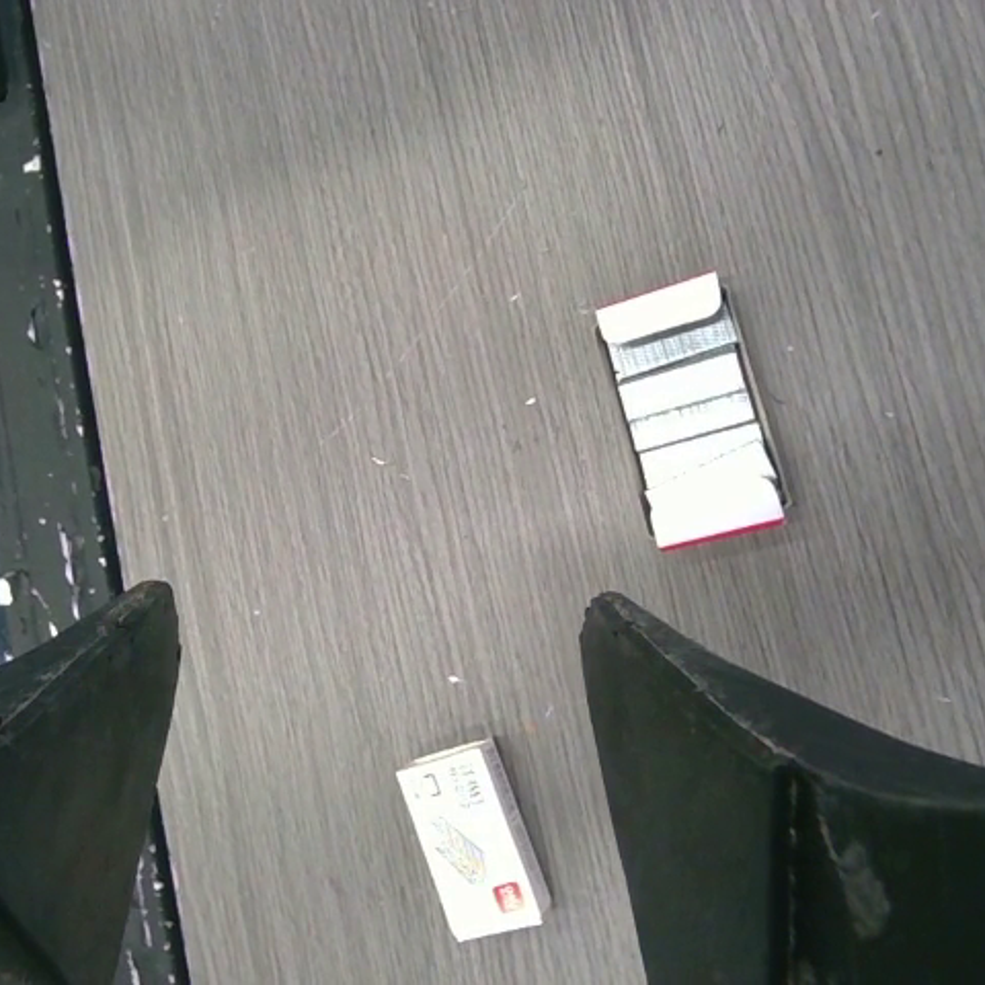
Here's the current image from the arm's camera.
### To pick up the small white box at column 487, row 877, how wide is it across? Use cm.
roughly 3.2 centimeters

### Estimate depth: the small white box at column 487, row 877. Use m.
Approximately 0.274 meters.

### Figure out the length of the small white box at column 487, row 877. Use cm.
That's around 5.7 centimeters.

